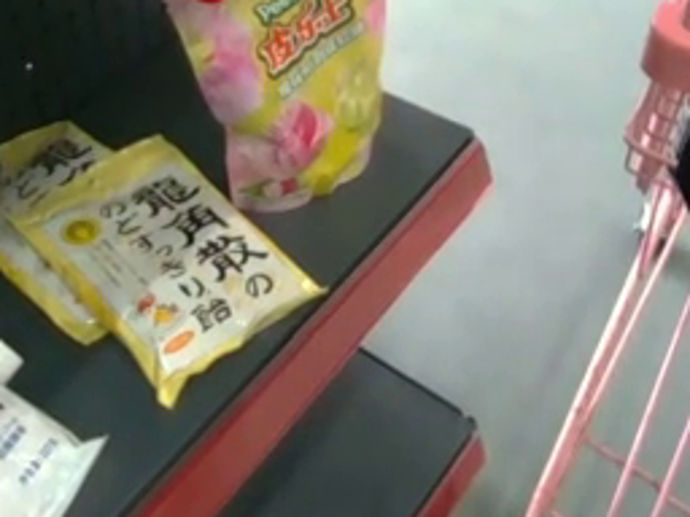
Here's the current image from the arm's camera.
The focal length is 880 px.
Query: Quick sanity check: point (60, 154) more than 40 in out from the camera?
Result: No
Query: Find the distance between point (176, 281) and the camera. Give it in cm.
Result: 57.9 cm
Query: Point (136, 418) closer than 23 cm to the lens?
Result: No
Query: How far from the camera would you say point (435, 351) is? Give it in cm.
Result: 118.4 cm
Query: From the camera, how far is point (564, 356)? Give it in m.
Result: 1.192 m
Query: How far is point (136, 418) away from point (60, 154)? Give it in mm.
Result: 245 mm
